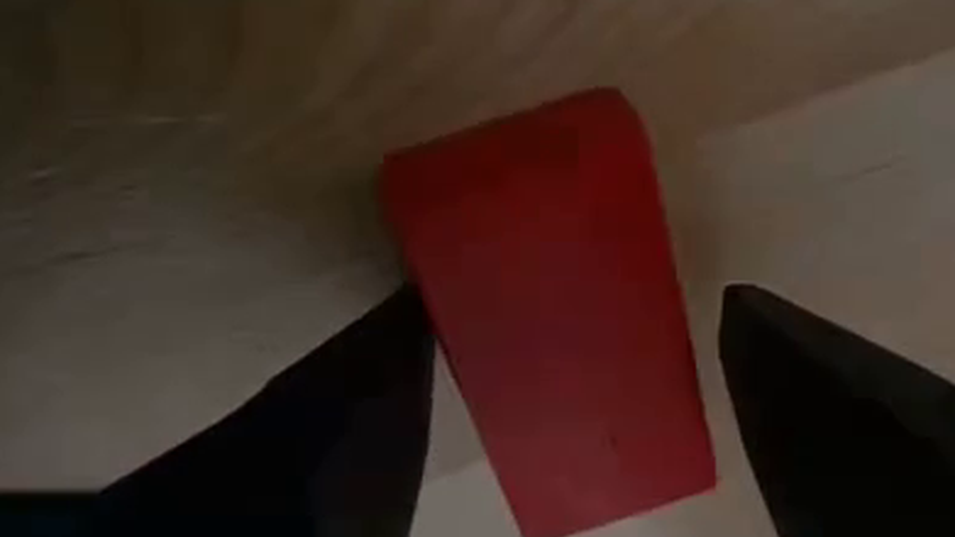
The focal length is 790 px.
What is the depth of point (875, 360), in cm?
7.9
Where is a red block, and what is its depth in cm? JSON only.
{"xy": [558, 308], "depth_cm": 9.2}
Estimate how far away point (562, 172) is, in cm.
8.6
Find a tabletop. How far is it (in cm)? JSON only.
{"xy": [86, 357], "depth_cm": 9.8}
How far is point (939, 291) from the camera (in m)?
0.120
